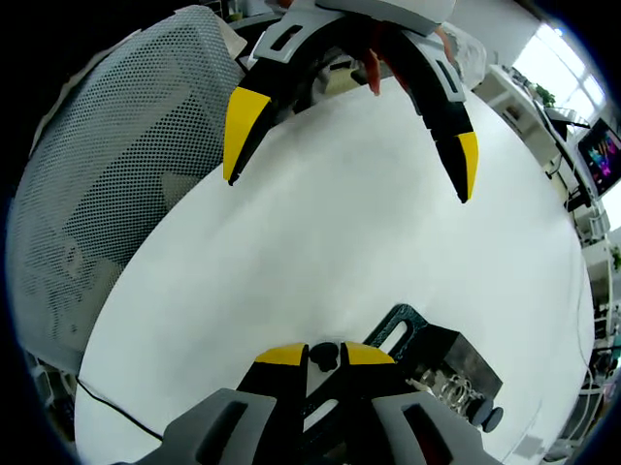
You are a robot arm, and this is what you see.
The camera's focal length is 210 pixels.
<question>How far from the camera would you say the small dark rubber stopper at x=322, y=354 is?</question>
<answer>~116 mm</answer>
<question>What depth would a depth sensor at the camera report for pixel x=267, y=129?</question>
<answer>~94 mm</answer>
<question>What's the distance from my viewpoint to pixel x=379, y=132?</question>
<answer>~183 mm</answer>
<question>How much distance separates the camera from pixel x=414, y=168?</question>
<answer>~173 mm</answer>
